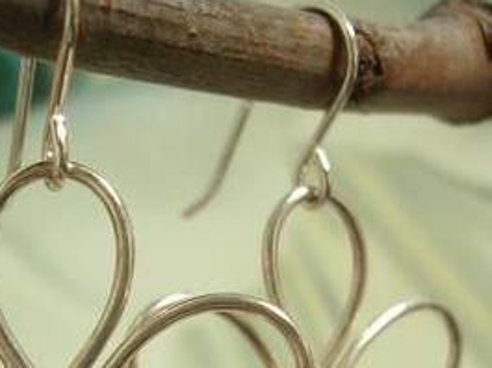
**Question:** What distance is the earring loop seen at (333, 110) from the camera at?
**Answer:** Looks like 6.0 in.

